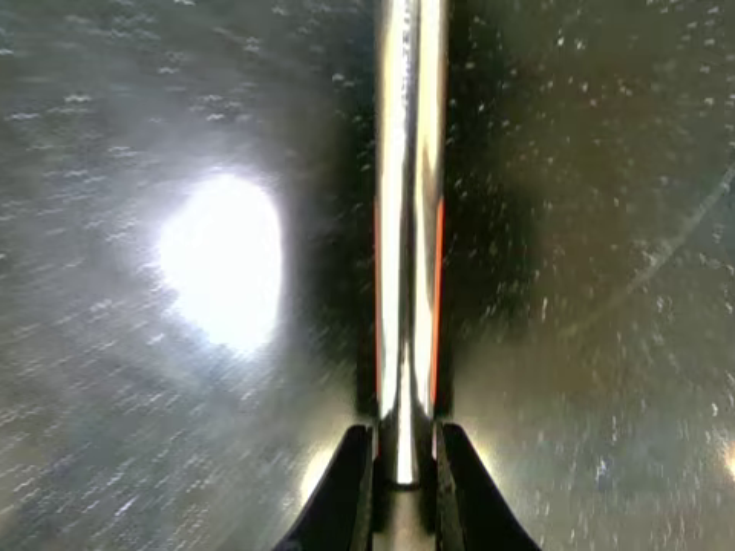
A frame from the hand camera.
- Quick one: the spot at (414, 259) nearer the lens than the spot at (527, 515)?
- Yes.
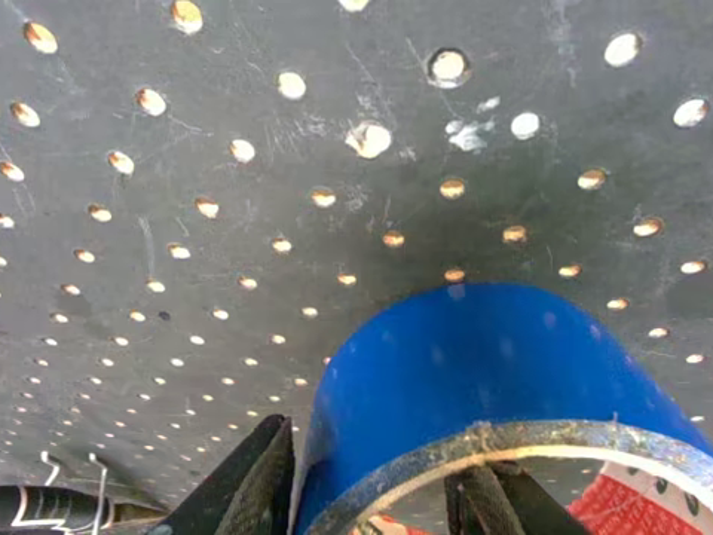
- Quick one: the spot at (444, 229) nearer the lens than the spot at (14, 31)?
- No.
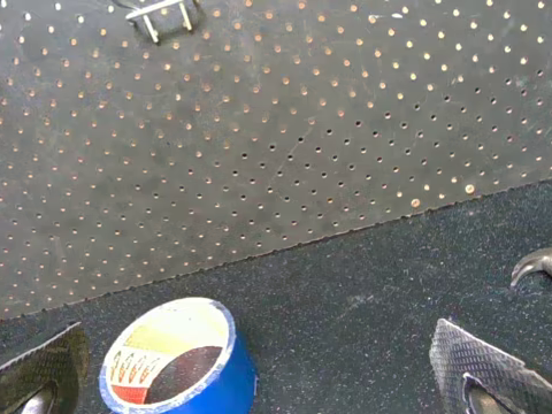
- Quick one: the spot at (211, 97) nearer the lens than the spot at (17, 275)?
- Yes.
